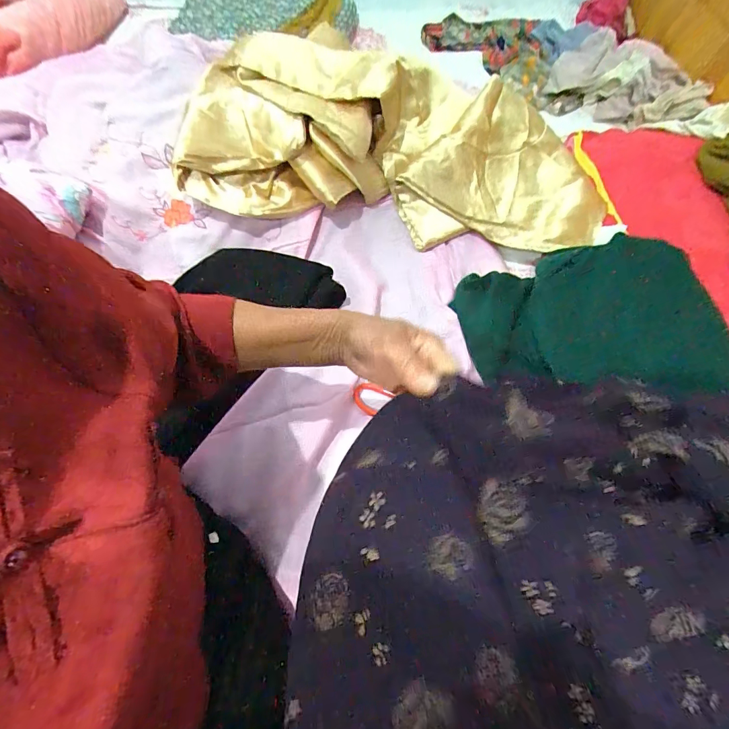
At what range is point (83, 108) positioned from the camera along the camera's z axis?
75.5 cm

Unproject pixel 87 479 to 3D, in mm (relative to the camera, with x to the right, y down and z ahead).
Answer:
(-140, 58, 194)

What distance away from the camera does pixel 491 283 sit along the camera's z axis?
63.3cm

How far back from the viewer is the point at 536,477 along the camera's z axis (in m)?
0.324

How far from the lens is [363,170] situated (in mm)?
666

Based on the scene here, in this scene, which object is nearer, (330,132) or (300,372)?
(300,372)

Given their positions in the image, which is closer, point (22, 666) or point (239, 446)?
point (22, 666)

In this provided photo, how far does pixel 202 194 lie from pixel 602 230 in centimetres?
69.7

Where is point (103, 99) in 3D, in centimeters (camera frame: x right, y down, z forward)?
(-49.1, -49.9, 72.3)

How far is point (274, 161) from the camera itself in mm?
646

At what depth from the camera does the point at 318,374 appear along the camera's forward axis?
0.556 metres

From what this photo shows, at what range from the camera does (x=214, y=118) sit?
622 mm

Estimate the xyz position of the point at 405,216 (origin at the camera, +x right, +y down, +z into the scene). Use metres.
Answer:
(0.074, -0.270, 0.703)

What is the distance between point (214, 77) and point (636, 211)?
0.791 m

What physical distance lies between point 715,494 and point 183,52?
0.999m

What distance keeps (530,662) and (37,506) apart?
0.353 metres

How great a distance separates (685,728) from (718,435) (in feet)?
0.762

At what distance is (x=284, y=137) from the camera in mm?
621

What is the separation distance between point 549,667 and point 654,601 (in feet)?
0.324

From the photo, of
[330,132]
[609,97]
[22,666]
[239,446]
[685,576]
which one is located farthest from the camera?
[609,97]

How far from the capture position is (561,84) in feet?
2.972

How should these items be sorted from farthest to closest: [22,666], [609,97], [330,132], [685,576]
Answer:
[609,97]
[330,132]
[685,576]
[22,666]

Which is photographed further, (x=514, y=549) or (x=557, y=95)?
(x=557, y=95)
